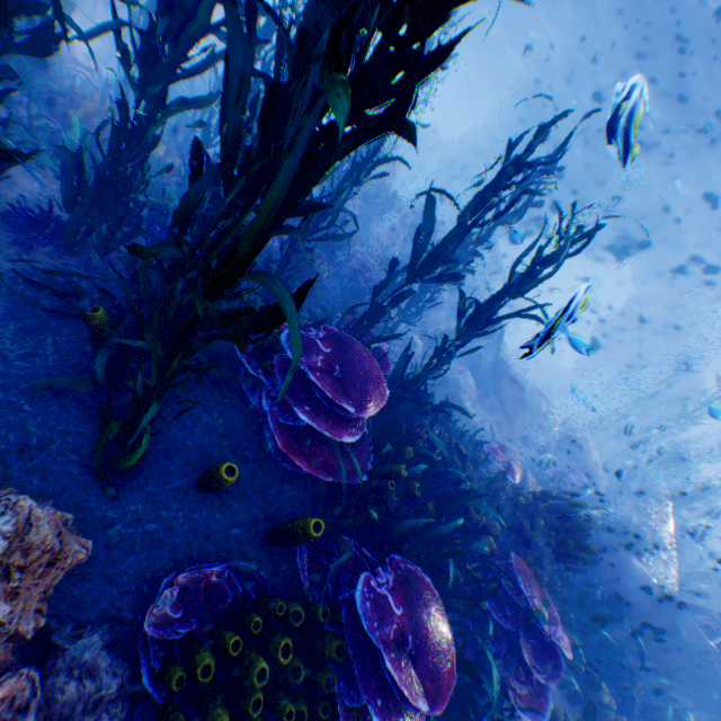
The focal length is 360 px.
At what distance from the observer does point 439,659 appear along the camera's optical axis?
2.77m

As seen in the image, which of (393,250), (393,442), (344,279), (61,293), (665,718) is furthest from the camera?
(393,250)

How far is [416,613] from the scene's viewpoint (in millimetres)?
2879

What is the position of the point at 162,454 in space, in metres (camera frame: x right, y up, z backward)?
(-1.68, -0.80, -3.05)

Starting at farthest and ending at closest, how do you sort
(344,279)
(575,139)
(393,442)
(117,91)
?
1. (575,139)
2. (344,279)
3. (117,91)
4. (393,442)

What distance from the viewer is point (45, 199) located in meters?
4.32

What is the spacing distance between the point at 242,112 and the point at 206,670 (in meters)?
3.33

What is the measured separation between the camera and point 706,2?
416 inches

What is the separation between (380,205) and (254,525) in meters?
14.3

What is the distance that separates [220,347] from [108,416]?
1.31m

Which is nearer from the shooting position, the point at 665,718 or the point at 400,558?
the point at 400,558

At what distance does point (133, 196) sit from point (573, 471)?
14.5 m

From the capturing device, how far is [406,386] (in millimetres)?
4969

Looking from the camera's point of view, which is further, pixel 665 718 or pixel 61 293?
pixel 665 718

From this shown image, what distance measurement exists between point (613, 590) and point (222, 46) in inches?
861

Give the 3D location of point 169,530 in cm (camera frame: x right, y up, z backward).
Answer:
(-151, -134, -286)

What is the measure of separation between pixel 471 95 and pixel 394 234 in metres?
26.8

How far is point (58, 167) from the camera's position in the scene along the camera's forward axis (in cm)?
485

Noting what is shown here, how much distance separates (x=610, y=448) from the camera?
20.9 metres

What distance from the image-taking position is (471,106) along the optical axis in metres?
35.6

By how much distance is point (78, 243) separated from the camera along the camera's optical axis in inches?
147

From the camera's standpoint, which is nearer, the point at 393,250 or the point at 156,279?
the point at 156,279

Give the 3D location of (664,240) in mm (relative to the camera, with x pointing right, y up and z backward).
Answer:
(19778, 7816, -23484)
